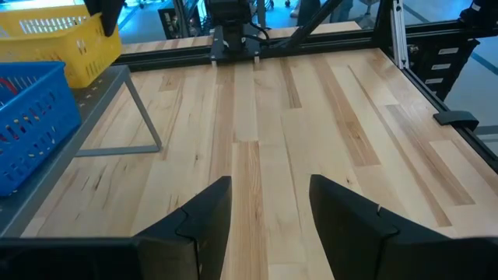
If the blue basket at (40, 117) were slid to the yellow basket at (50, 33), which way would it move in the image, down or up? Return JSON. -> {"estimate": "up"}
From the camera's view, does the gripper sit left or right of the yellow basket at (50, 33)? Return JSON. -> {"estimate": "right"}
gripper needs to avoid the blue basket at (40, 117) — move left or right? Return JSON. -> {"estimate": "right"}
